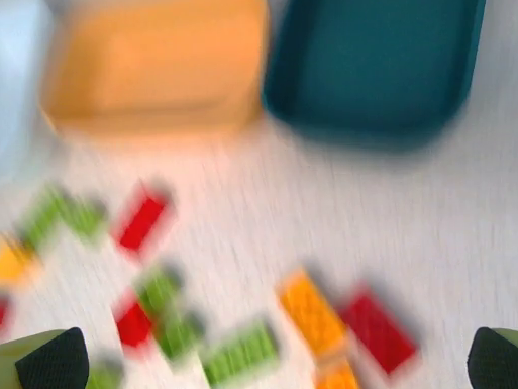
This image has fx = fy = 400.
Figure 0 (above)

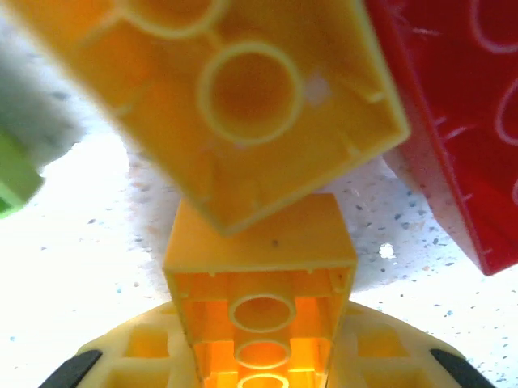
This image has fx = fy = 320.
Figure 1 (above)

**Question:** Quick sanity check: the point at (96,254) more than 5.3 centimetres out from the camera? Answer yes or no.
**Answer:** yes

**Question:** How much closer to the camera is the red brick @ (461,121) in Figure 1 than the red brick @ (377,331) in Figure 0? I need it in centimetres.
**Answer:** 24.3 centimetres

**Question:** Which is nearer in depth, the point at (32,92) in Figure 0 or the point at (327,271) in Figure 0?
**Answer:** the point at (327,271) in Figure 0

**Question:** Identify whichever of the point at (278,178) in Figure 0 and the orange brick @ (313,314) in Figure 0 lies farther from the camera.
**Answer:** the point at (278,178) in Figure 0

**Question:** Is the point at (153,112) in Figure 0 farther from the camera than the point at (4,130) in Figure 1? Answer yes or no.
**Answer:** yes

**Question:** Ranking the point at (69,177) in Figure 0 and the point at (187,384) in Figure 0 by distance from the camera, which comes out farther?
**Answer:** the point at (69,177) in Figure 0

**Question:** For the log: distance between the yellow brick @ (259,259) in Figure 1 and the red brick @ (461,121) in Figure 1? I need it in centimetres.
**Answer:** 3.7 centimetres

